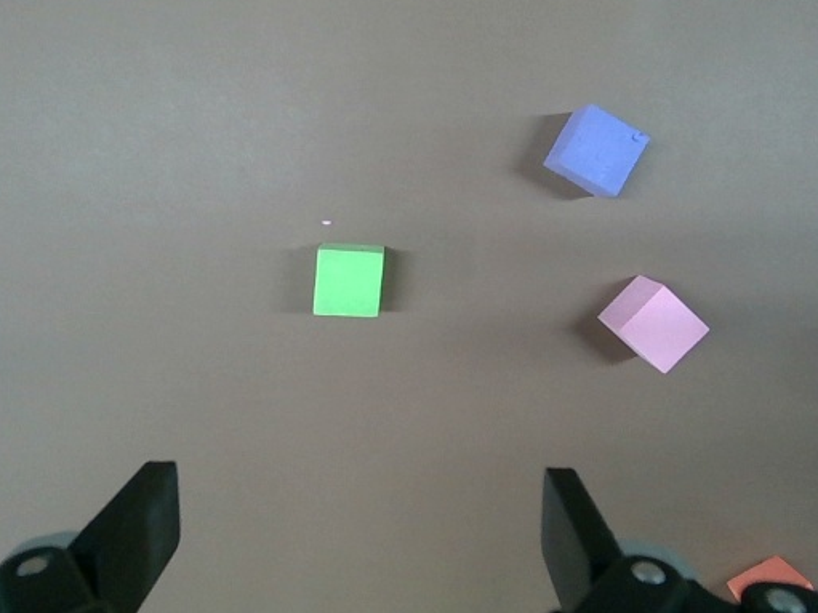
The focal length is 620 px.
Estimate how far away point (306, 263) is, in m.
0.620
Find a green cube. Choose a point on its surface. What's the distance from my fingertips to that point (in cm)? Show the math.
Where the fingertips would meet: pixel (361, 499), depth ≈ 16.4 cm
Green cube: pixel (349, 280), depth ≈ 56.2 cm
Ahead = object depth - fingertip depth = 56.2 - 16.4 = 39.8 cm
Right of the fingertips ≈ -3.5 cm
Down from the fingertips ≈ -4.8 cm
Straight-line distance = √(ahead² + right² + down²) = √(39.8² + (-3.5)² + (-4.8)²) = 40.2 cm
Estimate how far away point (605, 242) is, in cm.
62.5
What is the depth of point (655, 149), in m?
0.614
